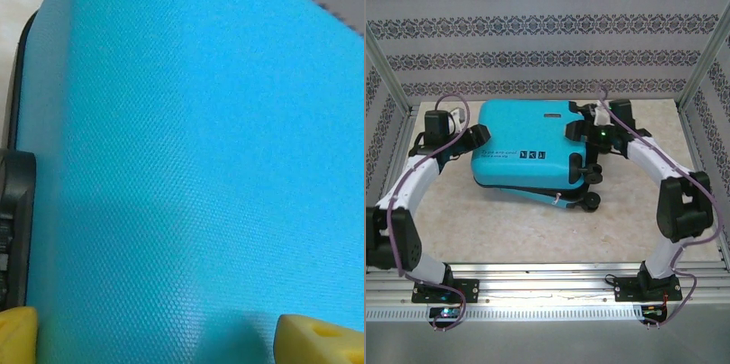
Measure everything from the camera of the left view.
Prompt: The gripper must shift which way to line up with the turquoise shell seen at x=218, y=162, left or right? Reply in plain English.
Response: Compared with the jaws, the turquoise shell seen at x=218, y=162 is off to the right.

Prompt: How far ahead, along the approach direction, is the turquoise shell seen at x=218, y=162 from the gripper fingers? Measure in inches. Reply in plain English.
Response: The approach depth from the fingertips to the turquoise shell seen at x=218, y=162 is about 1.5 in.

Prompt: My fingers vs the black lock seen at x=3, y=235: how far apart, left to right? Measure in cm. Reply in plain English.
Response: The TCP must translate sideways to align with the black lock seen at x=3, y=235, by 4.8 cm to the left.

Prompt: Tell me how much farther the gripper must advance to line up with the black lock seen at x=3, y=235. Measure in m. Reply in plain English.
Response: To be level with the black lock seen at x=3, y=235, the gripper must still advance 0.022 m.

